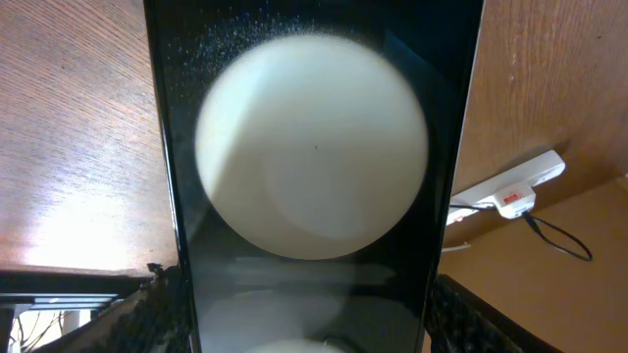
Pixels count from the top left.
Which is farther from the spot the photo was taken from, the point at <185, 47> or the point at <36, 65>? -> the point at <36, 65>
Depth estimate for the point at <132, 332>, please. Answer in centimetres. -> 6.5 centimetres
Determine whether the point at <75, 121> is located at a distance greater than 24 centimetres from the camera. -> no
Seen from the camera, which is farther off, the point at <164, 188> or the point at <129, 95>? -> the point at <164, 188>
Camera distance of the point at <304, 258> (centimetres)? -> 8.6 centimetres
